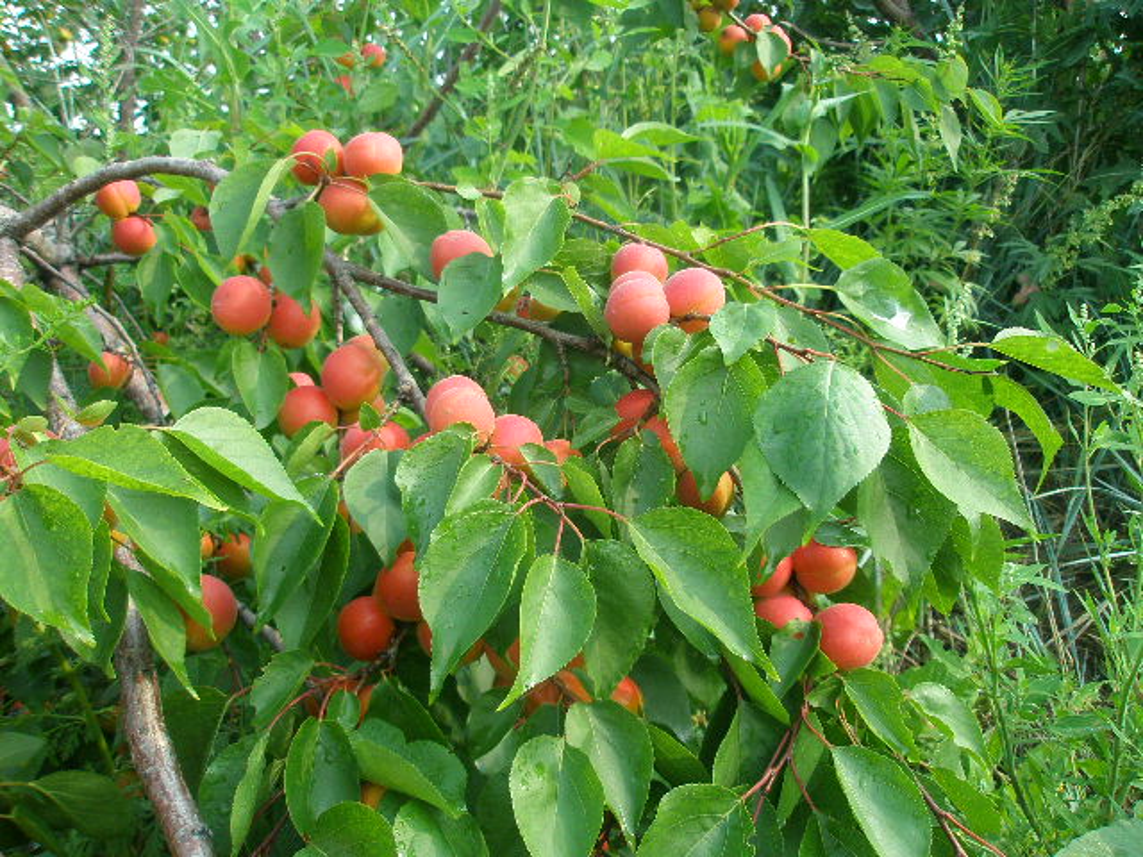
At its longest, the green leaf at column 700, row 574 measures roughly 9.0cm.
At its longest, the red-blushed apricot at column 218, row 616 measures roughly 4.3cm.
The width across the cluster of apricots at column 836, row 618 works out to 7.6cm.
In this image, the depth of the red-blushed apricot at column 218, row 616 is roughly 93.5cm.
The green leaf at column 700, row 574 appears at a camera distance of 77.1cm.
